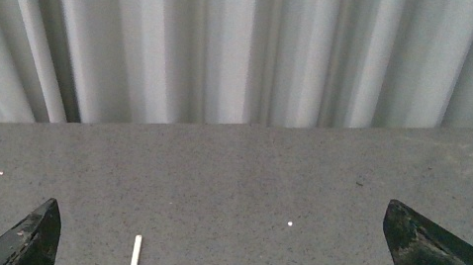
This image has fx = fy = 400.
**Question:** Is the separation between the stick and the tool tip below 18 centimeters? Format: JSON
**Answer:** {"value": false}

